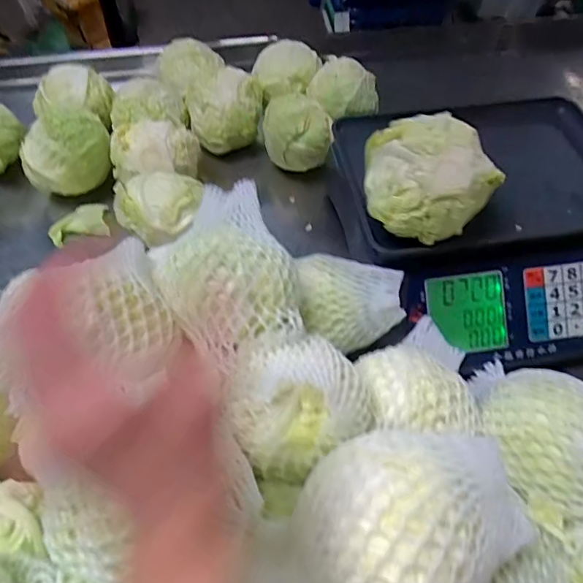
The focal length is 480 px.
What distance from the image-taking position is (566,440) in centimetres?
39.0

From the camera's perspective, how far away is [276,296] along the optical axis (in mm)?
411

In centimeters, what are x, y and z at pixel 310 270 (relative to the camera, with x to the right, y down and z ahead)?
(1.9, -2.2, 50.1)

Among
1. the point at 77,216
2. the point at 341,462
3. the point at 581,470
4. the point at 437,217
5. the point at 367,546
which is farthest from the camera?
the point at 77,216

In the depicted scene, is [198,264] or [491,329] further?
[491,329]

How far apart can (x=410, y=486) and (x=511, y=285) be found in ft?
1.041

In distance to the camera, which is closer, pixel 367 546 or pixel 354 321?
pixel 367 546

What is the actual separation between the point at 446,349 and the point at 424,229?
0.138 meters

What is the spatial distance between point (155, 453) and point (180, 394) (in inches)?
1.07

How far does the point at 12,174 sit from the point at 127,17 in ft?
2.993

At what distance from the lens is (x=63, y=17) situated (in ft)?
4.883

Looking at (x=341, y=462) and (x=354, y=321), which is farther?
(x=354, y=321)

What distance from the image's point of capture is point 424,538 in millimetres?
278

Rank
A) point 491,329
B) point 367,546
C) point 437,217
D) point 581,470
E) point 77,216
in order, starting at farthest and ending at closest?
point 77,216 > point 491,329 > point 437,217 > point 581,470 > point 367,546

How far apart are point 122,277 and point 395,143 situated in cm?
27.8

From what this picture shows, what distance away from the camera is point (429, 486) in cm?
29.9

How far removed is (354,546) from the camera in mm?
282

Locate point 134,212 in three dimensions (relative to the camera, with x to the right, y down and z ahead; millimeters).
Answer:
(-190, -95, 580)

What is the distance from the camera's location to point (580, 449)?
38.5 centimetres

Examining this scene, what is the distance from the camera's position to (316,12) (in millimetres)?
1784

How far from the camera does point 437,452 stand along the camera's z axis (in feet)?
1.058

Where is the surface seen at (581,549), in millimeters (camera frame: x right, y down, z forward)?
(214, 190, 355)

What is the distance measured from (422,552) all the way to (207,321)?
227mm
